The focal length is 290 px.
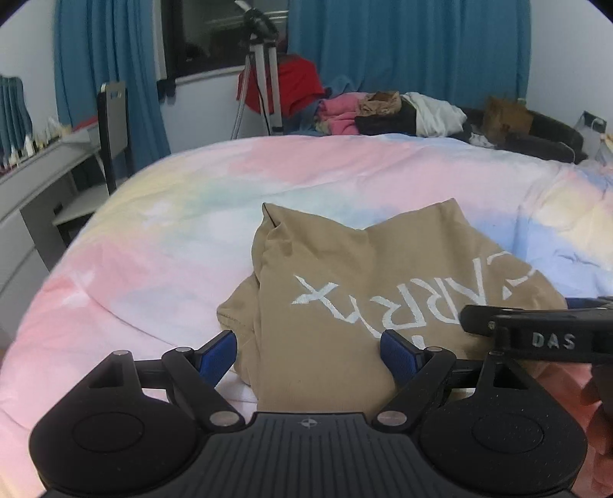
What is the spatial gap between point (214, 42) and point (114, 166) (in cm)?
91.4

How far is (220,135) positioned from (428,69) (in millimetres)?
1275

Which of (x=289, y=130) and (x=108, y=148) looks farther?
(x=289, y=130)

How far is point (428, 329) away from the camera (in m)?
0.17

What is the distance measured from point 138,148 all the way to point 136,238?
1405mm

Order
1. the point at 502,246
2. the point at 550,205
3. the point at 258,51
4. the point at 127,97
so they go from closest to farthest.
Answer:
the point at 502,246 → the point at 550,205 → the point at 258,51 → the point at 127,97

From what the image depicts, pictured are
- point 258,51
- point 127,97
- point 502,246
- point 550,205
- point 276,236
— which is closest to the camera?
point 276,236

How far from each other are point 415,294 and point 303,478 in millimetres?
173

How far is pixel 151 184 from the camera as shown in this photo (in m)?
0.43

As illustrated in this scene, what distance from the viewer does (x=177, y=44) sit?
1177 mm

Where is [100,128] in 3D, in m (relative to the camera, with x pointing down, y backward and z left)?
(-0.554, -0.814, 0.837)

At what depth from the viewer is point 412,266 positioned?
21.9cm

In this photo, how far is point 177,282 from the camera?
0.837ft

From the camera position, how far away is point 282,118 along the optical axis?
118.5 cm

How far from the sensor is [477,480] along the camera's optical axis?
0.04 metres

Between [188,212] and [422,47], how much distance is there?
1658 mm

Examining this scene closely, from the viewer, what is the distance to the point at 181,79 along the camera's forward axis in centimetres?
123.6

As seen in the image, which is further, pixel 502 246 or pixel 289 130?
pixel 289 130

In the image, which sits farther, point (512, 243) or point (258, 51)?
point (258, 51)

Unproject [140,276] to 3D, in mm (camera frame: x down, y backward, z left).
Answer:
(10, -264, 178)

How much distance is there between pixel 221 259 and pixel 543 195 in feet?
1.94

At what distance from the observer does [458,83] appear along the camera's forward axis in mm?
1300

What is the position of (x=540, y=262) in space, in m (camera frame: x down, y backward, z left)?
(-0.005, -0.273, -0.290)
